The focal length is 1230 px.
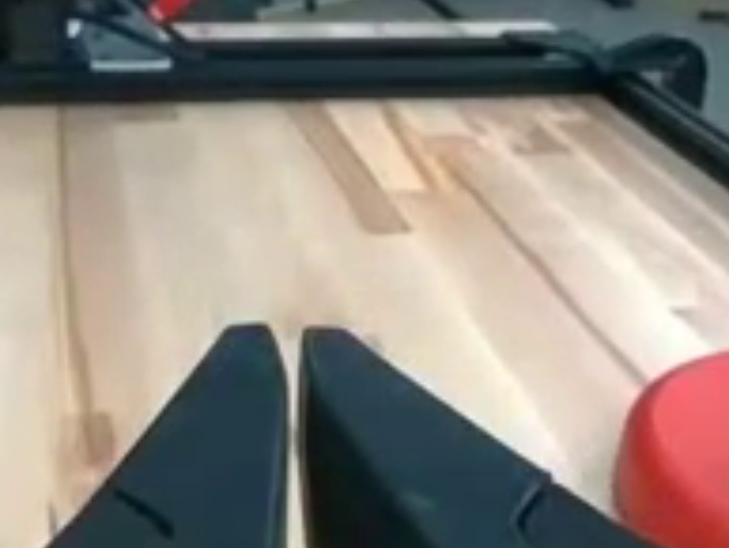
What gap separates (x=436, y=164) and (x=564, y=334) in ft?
0.623

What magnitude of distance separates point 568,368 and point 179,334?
15.2cm

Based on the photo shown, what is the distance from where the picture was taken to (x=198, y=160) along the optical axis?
66.4cm

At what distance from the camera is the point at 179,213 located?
59.8cm

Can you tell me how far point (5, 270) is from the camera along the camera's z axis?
1.728ft

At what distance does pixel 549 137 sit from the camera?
737 millimetres

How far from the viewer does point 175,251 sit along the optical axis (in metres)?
0.561

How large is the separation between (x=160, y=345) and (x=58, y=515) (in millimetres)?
112

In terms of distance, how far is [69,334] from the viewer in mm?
484

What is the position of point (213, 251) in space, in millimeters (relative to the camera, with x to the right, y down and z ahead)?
(-71, -11, 565)

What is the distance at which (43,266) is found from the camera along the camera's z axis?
0.534 metres

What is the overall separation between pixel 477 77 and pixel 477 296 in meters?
0.298

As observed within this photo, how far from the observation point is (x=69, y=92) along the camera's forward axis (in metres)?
0.737

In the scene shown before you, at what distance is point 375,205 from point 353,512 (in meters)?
0.543

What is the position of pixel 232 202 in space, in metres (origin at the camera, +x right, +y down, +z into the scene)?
(-0.068, -0.037, 0.618)

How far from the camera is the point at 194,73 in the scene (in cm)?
76.2

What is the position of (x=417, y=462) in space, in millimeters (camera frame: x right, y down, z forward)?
(3, 12, 81)

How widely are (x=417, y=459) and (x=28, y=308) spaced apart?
0.442 metres
